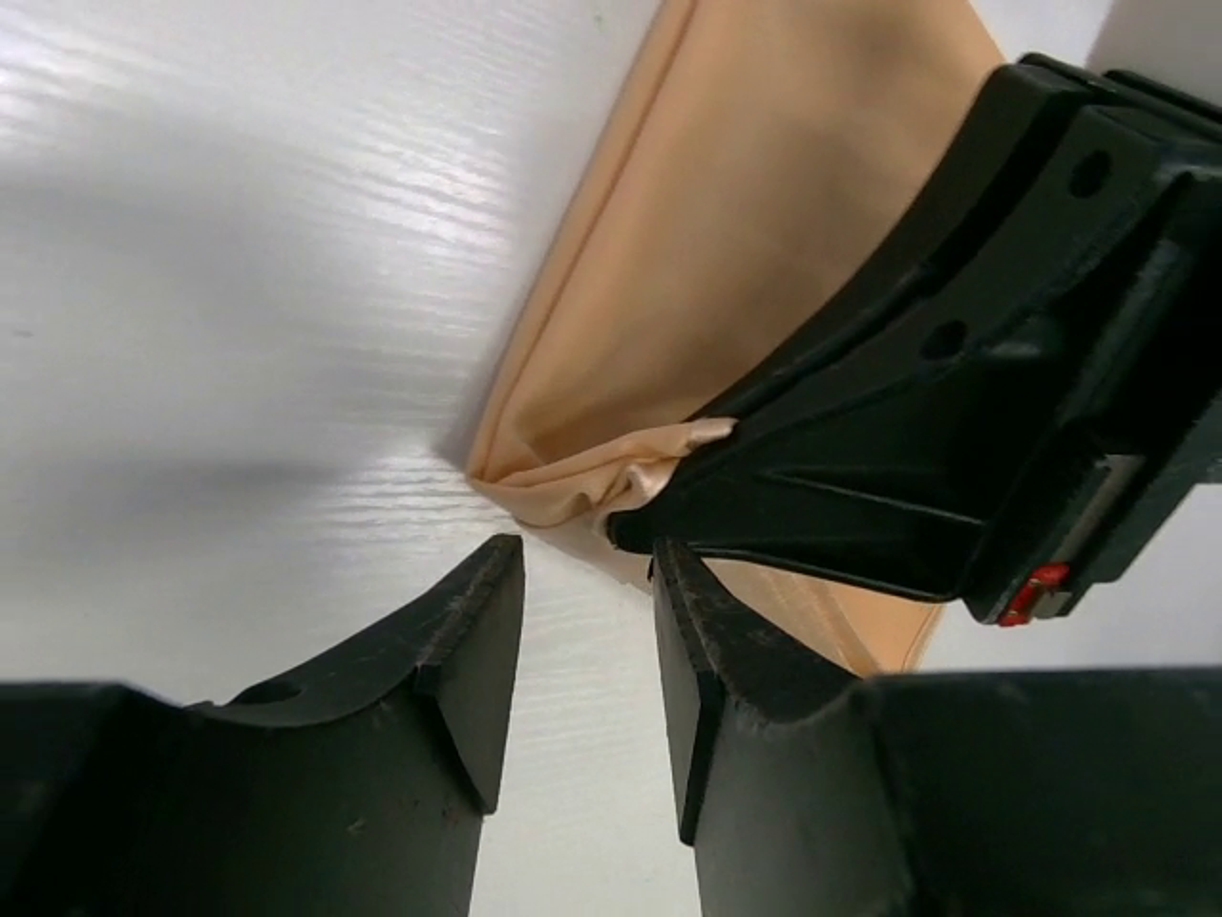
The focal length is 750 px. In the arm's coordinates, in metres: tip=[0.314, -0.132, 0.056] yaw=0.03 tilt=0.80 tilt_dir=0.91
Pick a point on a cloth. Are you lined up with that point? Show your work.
Cloth: pixel (778, 128)
Spot straight below the gripper: (515, 504)
Error right in the image ≈ 0.090 m
Error up in the image ≈ 0.087 m
Image right, in the arm's axes = (cos(yaw), sin(yaw)) = (cos(0.03), sin(0.03)) = (1.000, 0.030)
Image up, in the arm's axes = (-sin(yaw), cos(yaw)) = (-0.030, 1.000)
Move = error right × image right + error up × image up = 0.090 × (1.000, 0.030) + 0.087 × (-0.030, 1.000) = (0.087, 0.090) m
Goal = tip + move = (0.314, -0.132) + (0.087, 0.090) = (0.401, -0.042) m
Distance to move = √(0.087² + 0.090²) = 0.125 m
Lined up (within 0.02 m)? 0.125 ≥ 0.02, so no
